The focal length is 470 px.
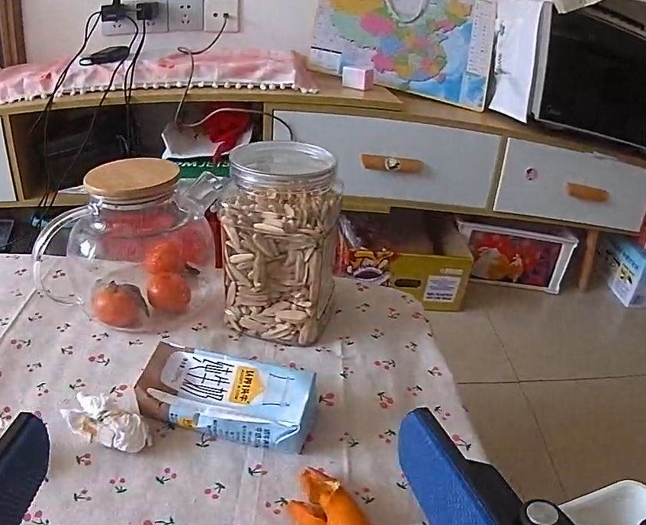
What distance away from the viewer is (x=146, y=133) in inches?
37.02

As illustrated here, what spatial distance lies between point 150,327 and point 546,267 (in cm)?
100.9

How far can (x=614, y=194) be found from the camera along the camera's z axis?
0.963m

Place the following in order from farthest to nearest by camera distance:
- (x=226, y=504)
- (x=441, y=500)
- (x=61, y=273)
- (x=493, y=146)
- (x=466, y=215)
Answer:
(x=466, y=215), (x=493, y=146), (x=61, y=273), (x=226, y=504), (x=441, y=500)

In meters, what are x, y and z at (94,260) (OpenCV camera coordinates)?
(-0.186, -0.003, 0.354)

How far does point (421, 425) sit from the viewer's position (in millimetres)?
108

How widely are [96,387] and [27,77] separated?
81.5cm

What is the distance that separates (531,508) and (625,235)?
1343mm

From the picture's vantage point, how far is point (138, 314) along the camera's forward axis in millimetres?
374

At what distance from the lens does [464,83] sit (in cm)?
97.6

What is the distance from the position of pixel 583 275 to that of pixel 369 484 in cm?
108.5

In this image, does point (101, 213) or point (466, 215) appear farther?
point (466, 215)

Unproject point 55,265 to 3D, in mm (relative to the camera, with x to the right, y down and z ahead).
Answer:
(-280, 0, 439)

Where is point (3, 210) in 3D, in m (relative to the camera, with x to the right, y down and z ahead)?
(-0.731, -0.133, 0.905)

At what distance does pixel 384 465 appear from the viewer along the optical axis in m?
0.293

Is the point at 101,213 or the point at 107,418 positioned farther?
the point at 101,213

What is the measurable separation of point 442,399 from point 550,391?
0.591 metres

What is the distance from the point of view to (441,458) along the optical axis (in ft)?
0.313

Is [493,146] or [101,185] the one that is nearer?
[101,185]

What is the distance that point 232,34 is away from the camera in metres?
1.002

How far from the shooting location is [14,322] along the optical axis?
35.6 centimetres

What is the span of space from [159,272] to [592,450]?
77.6cm

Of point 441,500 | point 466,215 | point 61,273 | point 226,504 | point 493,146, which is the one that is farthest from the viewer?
point 466,215
